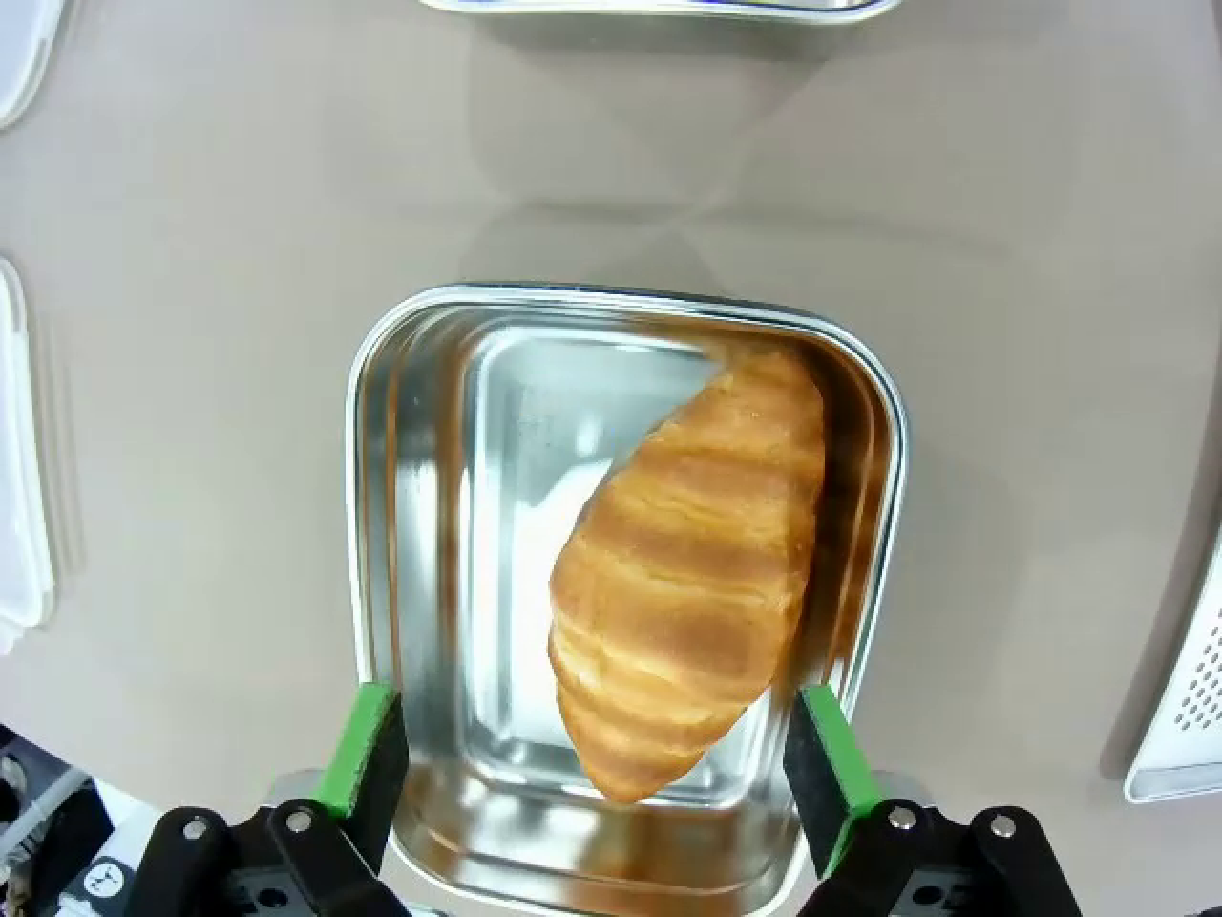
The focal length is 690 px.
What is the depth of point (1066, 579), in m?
0.20
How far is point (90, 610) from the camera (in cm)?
27.0
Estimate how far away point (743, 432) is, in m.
0.17
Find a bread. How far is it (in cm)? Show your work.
Pixel: (680, 572)
Opposite edges: (602, 483), (784, 656)
Span in pixels = sqrt((784 - 602)**2 + (656 - 483)**2) = 251 px
Actual span ~ 6.6 cm
Distance from the camera = focal length * actual span / span in pixels = 690 * 6.6 / 251 = 18.1 cm
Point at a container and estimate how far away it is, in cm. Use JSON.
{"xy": [499, 400], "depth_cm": 19.7}
